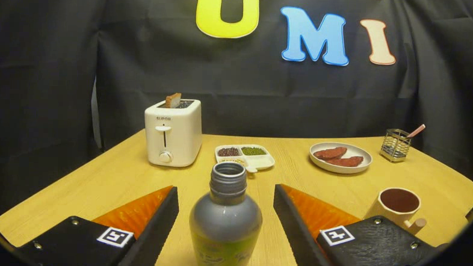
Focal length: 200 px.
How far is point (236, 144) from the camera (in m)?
0.64
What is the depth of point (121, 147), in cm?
53.4
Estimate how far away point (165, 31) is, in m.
0.74
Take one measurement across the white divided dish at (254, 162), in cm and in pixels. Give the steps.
Physical span ≈ 15.5 cm
Opposite edges: (216, 159), (273, 157)
Span in pixels = √((273 - 216)² + (159 - 157)²) = 57 px
